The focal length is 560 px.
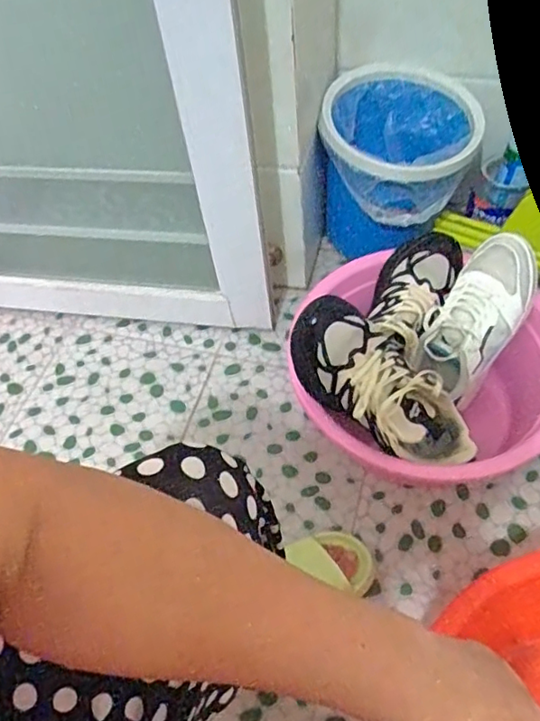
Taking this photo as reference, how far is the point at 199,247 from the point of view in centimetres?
91.7

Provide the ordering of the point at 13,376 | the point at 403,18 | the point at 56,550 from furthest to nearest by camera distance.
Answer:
the point at 13,376, the point at 403,18, the point at 56,550

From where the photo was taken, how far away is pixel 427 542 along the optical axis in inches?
31.35

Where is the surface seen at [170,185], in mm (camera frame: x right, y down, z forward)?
(-146, -255, 817)

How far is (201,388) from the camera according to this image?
3.247 ft

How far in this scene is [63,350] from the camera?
41.94 inches

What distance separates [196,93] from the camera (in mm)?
698

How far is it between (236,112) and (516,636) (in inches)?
29.29

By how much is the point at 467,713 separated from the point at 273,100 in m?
0.764

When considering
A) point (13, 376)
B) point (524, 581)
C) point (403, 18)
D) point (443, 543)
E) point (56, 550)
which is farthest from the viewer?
point (13, 376)

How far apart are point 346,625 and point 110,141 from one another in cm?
69.7

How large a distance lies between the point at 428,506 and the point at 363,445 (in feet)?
0.583

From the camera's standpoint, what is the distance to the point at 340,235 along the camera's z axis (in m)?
1.123

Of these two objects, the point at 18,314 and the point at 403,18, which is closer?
the point at 403,18

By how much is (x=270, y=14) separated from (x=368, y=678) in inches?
28.75

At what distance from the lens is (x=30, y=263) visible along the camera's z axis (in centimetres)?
101.9

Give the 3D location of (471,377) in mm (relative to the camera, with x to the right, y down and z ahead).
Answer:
(288, 24, 800)

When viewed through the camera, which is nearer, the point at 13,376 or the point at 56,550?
the point at 56,550

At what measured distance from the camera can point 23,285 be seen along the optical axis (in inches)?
41.91

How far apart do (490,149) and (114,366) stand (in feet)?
2.588

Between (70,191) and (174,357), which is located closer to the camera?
(70,191)

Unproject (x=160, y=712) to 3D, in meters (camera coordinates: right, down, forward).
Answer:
(-0.066, 0.213, 0.339)

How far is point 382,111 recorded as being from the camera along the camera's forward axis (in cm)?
101.0
